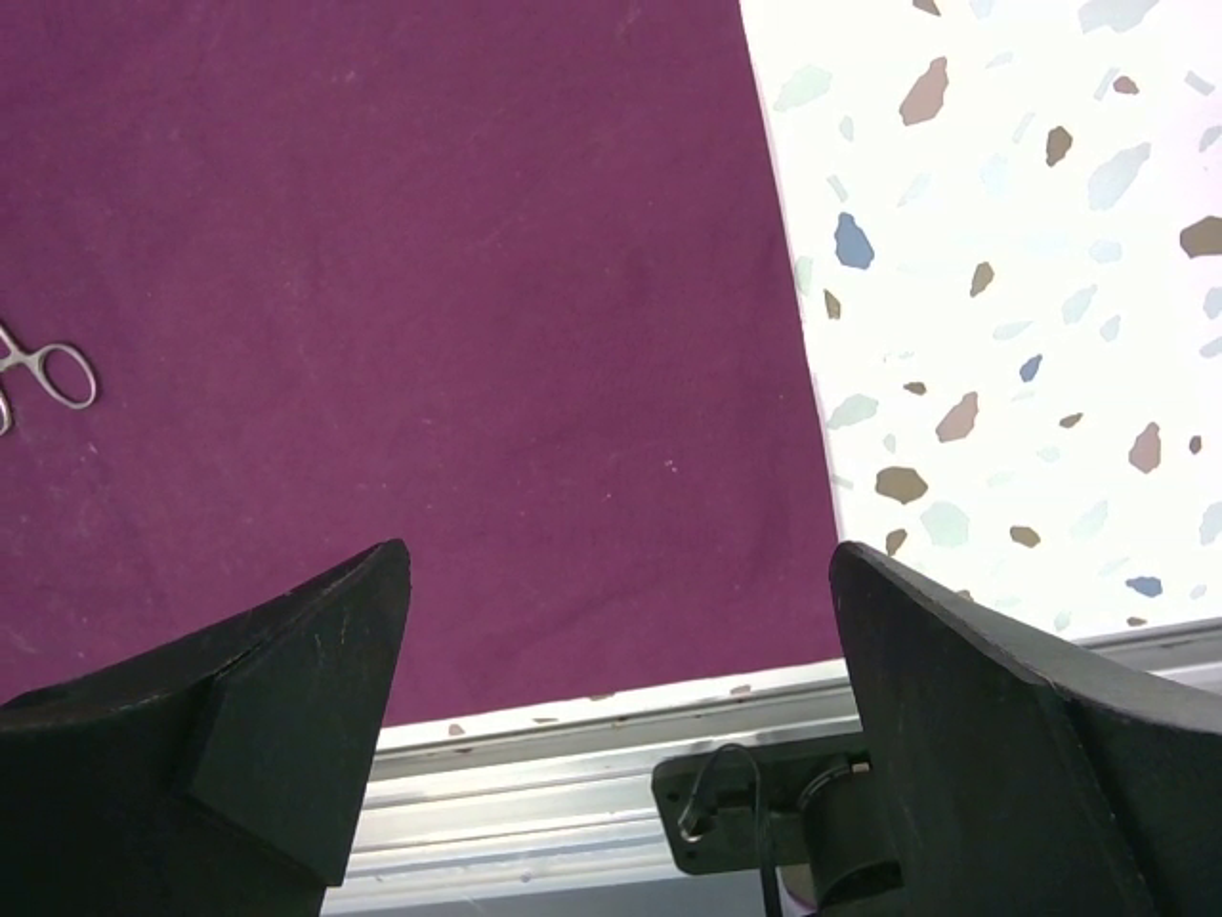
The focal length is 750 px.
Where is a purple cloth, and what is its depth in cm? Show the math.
Position in the image: (417, 272)
Edge pixels: (92, 361), (802, 361)
Size in the image = 802 - 92 = 710 px
Actual size ≈ 29.6 cm
Depth = focal length × actual size / size in the image = 750 × 29.6 / 710 = 31.3 cm
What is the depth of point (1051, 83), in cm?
24.9
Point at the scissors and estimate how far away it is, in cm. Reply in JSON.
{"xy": [20, 358], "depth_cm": 31.7}
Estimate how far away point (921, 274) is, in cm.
27.5
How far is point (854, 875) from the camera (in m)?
0.300
